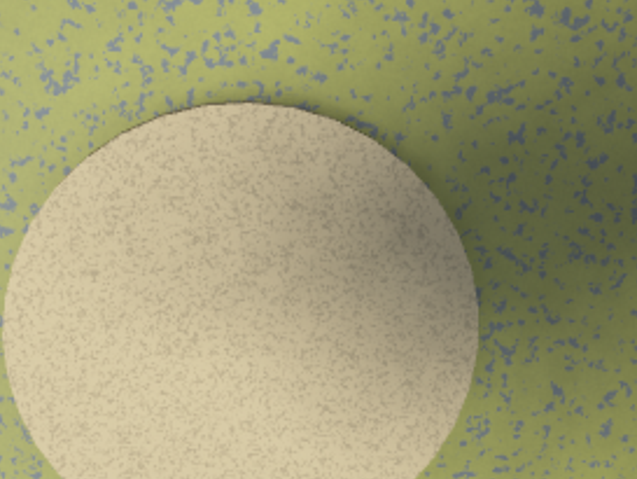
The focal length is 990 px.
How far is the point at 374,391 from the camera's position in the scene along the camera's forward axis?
202 mm

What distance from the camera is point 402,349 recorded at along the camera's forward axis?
7.89 inches

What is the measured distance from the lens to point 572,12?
0.192 meters

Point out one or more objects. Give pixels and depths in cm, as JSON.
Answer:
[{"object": "coaster", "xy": [241, 325], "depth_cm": 19.5}]

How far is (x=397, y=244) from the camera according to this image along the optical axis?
0.195 m

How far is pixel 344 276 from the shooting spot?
195 mm

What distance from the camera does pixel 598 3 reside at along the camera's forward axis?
19.2cm

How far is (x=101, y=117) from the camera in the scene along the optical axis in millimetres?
186

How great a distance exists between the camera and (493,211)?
200 millimetres
